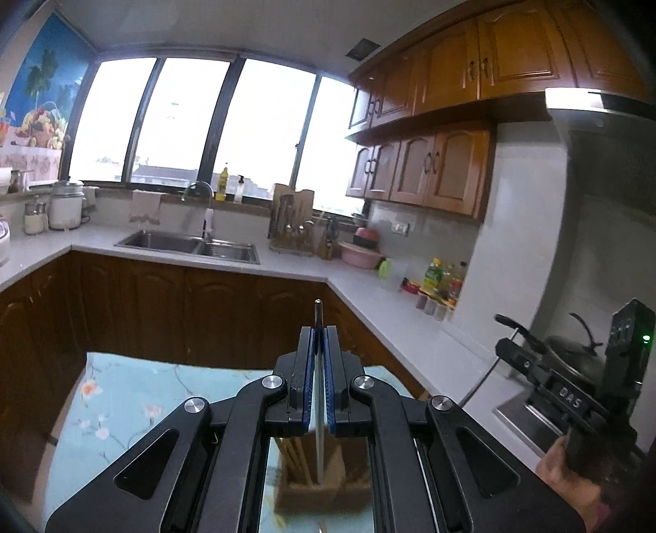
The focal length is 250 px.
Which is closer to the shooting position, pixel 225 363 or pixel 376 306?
pixel 376 306

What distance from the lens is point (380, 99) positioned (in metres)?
1.245

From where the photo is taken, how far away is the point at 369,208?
80.75 inches

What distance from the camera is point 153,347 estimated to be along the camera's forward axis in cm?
113.1

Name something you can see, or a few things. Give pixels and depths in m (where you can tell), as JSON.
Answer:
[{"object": "floral tablecloth", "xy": [124, 394], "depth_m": 0.350}, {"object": "wooden utensil holder", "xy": [323, 488]}]

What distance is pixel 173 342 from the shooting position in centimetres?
116.0

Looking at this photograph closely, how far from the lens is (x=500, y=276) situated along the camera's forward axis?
2.302 ft

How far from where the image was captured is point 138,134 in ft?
4.389

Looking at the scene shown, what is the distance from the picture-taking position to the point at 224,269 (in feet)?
3.755

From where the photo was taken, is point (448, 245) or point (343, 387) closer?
point (343, 387)

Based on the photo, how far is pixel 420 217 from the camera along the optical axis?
4.817 ft

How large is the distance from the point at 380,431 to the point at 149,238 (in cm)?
165.6

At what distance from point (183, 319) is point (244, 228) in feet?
2.470

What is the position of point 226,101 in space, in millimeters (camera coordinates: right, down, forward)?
(-657, -1241, 1491)

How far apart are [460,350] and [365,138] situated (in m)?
1.435

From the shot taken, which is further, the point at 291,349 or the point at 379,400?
the point at 291,349

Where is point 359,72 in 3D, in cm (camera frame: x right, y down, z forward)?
(32.7, -147.1, 145.7)

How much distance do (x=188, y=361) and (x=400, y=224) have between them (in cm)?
158.5
